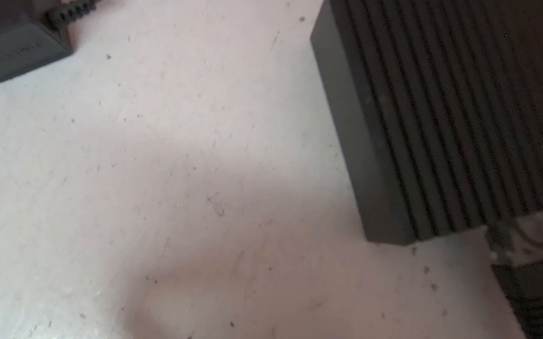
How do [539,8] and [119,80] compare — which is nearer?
[539,8]

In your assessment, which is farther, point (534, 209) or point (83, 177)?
point (83, 177)

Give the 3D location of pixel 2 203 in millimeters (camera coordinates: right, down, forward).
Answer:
(-100, 12, 117)

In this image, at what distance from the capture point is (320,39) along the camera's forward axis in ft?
0.372

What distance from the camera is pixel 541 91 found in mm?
98

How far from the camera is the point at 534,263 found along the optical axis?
0.339 feet

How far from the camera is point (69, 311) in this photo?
0.373ft

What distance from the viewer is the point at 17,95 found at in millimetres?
121

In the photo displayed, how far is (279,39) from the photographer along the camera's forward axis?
0.412 feet

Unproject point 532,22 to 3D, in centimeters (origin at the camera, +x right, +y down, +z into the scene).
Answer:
(6.2, -3.3, 9.9)

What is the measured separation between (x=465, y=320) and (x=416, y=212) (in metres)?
0.047

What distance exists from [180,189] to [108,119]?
1.42 inches

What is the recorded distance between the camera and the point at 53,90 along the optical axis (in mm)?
121

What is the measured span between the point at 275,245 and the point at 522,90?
75mm

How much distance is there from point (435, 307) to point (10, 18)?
15.6 centimetres

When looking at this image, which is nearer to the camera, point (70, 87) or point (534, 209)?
point (534, 209)

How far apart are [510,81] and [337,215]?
0.054 m

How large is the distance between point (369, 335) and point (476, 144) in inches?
2.39

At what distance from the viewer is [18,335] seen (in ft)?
0.368

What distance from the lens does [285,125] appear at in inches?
4.83

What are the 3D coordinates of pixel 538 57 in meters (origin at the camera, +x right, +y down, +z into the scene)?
(0.062, -0.025, 0.098)
